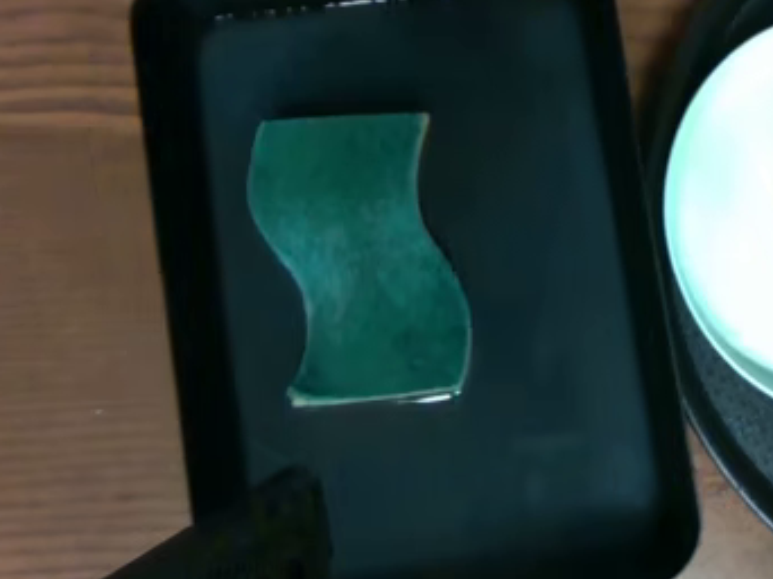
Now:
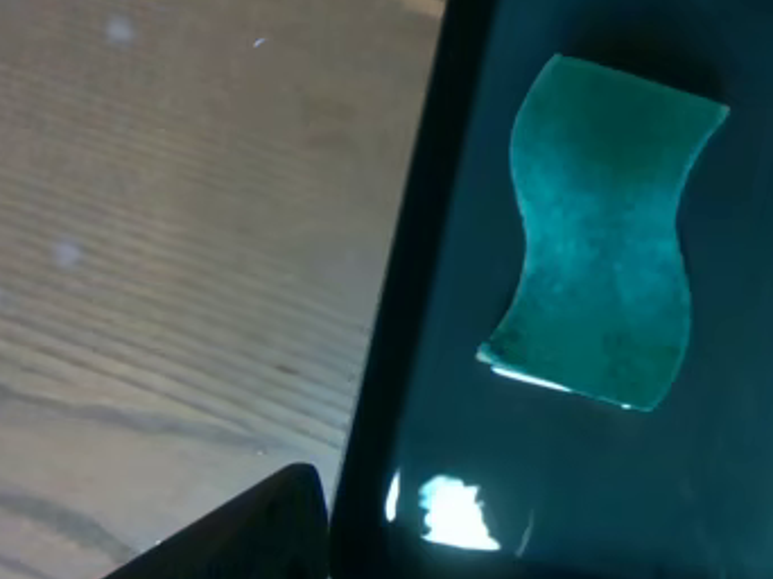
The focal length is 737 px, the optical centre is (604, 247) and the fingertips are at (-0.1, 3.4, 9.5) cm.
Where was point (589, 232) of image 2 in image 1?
[345, 259]
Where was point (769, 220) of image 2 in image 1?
[505, 193]
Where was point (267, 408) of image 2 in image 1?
[121, 540]
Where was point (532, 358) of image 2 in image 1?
[337, 384]
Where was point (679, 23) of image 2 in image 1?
[363, 62]
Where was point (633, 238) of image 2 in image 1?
[387, 249]
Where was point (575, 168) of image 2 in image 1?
[314, 211]
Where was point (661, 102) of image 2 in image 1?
[365, 129]
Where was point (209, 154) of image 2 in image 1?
out of view
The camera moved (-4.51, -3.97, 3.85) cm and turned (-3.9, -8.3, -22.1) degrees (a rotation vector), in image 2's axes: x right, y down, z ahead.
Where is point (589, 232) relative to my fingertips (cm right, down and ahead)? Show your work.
Same point in image 1: (345, 259)
Lens distortion: small
Corrected for the turn = (345, 259) rotated by (3.9, 8.3, 22.1) degrees = (480, 135)
Parallax in x = 480 - 589 = -109 px
Pixels from centre = 480 - 604 = -124 px
Depth = (focal length · move right - pixels from centre · move ahead) / parallax = (737 · (-4.51) - (-124) · 3.85) / (-109) = (-3323.87 - (-477.4)) / (-109) = -2846.47 / (-109) = 26.1 cm
Right of the camera = (x - centre x) · depth / focal length = (589 - 604) · 26.1 / 737 = -0.5 cm
Down from the camera = (y - centre y) · depth / focal length = (232 - 247) · 26.1 / 737 = -0.5 cm
Offset = (right, down, depth) - fingertips = (-0.5, -0.5, 26.1) - (-0.1, 3.4, 9.5) = (-0.4, -3.9, 16.6) cm
Between the fingers? no
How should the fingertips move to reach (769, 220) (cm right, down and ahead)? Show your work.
Same point in image 1: (505, 193)
Lens distortion: small
Corrected for the turn = (505, 193) rotated by (3.9, 8.3, 22.1) degrees = (647, 131)
Parallax in x = 647 - 769 = -122 px
Pixels from centre = 647 - 604 = 43 px
Depth = (focal length · move right - pixels from centre · move ahead) / parallax = (737 · (-4.51) - 43 · 3.85) / (-122) = (-3323.87 - 165.55) / (-122) = -3489.42 / (-122) = 28.6 cm
Right of the camera = (x - centre x) · depth / focal length = (769 - 604) · 28.6 / 737 = 6.4 cm
Down from the camera = (y - centre y) · depth / focal length = (220 - 247) · 28.6 / 737 = -1.0 cm
Offset = (right, down, depth) - fingertips = (6.4, -1.0, 28.6) - (-0.1, 3.4, 9.5) = (6.5, -4.4, 19.1) cm
Between the fingers? no
